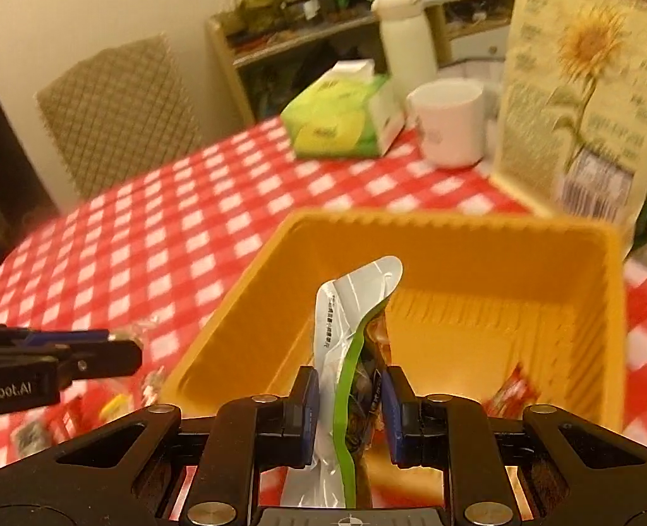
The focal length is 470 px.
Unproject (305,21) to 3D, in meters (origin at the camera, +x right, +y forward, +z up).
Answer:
(-0.058, 1.227, 0.686)

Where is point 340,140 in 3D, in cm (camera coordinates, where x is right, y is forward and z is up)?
(2.1, 59.8, 15.8)

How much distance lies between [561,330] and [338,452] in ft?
0.90

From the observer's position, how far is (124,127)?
4.185ft

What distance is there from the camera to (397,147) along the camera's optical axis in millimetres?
609

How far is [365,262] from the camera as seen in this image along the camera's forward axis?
1.342 ft

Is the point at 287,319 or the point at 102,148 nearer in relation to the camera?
the point at 287,319

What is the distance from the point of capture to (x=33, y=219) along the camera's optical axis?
2921mm

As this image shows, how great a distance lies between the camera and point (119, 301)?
0.52 meters

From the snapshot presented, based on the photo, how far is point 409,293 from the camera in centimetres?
40.0

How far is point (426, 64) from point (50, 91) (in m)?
1.10

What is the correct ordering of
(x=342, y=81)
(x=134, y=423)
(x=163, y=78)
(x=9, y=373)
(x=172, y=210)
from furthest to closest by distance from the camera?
(x=163, y=78) > (x=172, y=210) > (x=342, y=81) > (x=9, y=373) > (x=134, y=423)

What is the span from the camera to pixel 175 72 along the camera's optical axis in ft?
4.11

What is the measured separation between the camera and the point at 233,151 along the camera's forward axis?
2.503 feet

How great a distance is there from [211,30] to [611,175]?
1.18 m

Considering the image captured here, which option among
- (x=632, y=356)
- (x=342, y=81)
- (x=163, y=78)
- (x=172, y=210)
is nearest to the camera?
(x=632, y=356)

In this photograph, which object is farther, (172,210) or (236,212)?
(172,210)

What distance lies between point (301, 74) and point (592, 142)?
1296 millimetres

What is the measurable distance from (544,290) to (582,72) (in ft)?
0.64

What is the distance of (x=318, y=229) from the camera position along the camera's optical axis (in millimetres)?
416

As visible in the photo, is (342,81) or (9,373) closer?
(9,373)

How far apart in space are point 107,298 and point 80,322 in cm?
4.6

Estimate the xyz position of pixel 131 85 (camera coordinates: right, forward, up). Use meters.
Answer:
(-0.565, 1.231, 0.513)
